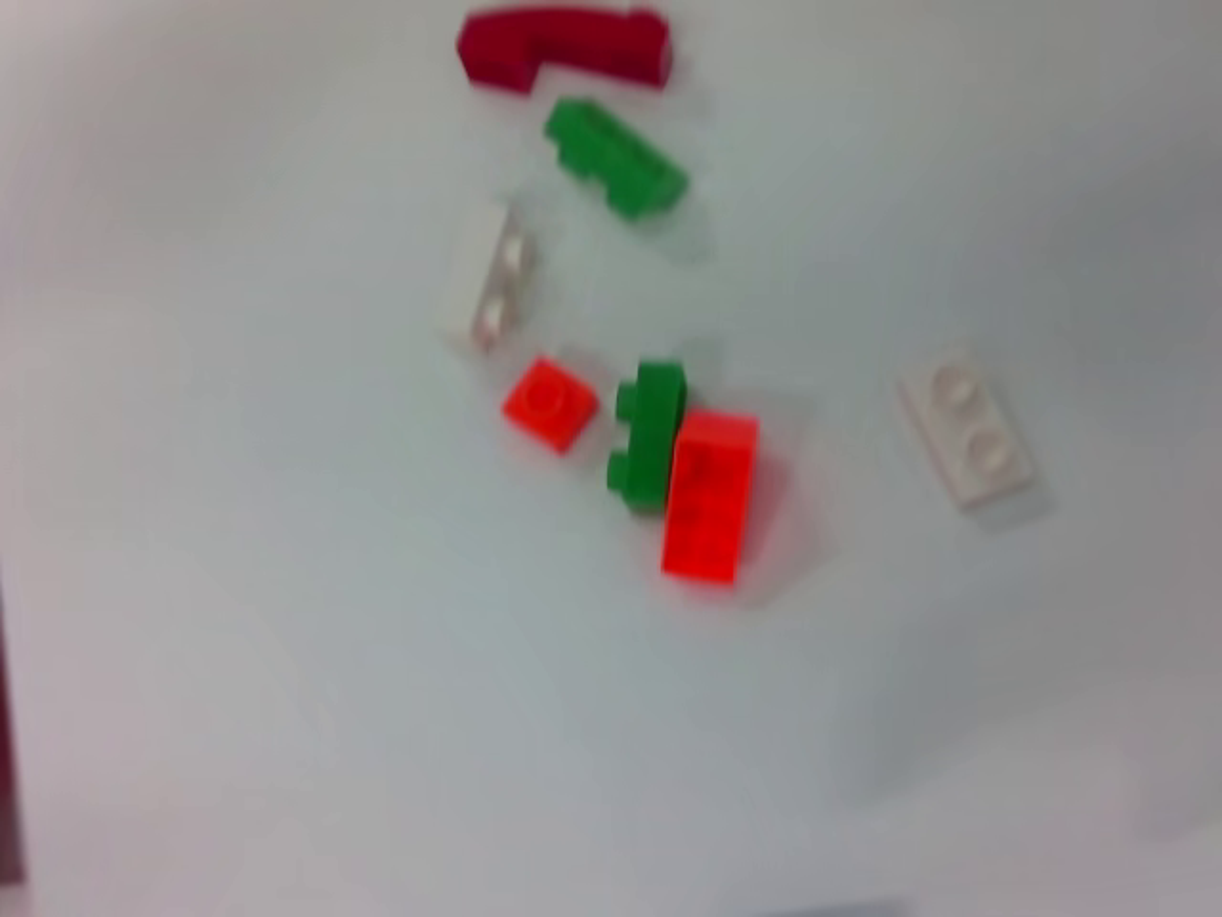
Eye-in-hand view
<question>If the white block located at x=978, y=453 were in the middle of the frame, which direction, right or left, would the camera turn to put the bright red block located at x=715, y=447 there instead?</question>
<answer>left</answer>
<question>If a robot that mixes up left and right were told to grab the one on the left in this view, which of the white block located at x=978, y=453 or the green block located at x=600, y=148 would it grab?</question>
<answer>the white block</answer>
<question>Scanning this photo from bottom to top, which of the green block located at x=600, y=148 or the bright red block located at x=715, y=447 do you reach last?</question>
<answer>the green block</answer>
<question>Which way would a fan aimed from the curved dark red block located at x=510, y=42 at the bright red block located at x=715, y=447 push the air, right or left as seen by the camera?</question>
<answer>right</answer>
